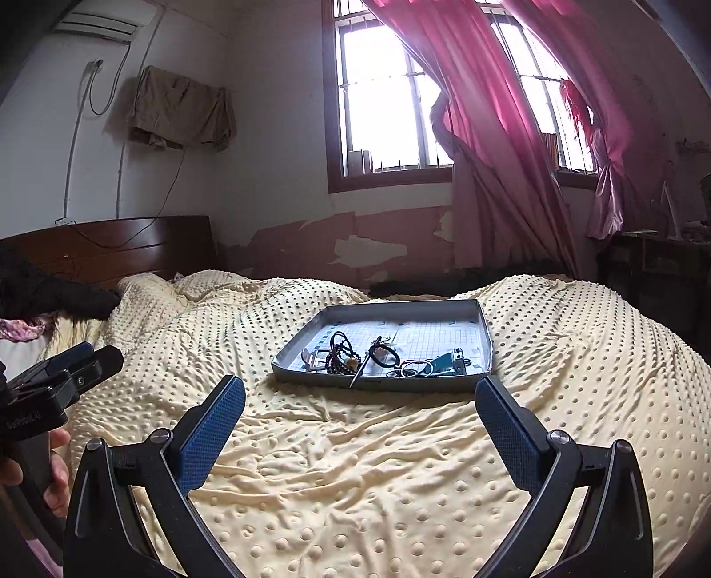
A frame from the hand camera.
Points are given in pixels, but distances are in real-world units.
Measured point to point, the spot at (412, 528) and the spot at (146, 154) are 1.9 meters apart.
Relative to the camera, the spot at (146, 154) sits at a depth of 1.1 meters.
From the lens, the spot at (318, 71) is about 1.2 meters away.
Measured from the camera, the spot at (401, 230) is 1.3 meters away.
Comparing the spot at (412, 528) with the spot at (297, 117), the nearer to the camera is the spot at (412, 528).
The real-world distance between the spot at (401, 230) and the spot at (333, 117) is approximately 0.8 meters.
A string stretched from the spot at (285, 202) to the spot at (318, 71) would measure 0.9 meters.
